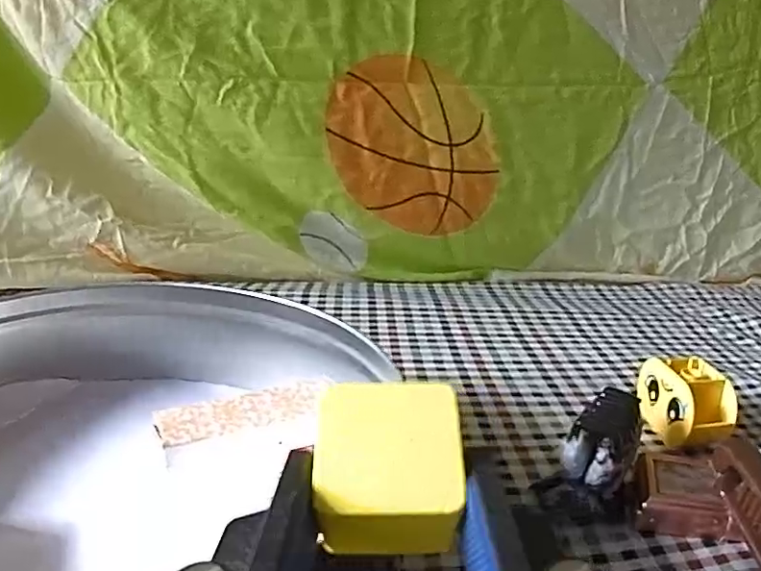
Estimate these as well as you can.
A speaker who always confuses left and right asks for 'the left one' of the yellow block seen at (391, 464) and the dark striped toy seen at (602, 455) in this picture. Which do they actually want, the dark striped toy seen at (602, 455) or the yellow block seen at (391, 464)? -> The dark striped toy
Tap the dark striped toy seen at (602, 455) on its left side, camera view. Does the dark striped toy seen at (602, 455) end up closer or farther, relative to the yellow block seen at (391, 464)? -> Farther
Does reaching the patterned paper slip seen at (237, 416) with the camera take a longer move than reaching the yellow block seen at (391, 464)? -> Yes
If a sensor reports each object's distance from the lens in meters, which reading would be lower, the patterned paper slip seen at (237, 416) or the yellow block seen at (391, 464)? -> The yellow block
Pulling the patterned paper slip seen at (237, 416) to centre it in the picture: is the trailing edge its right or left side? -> Left
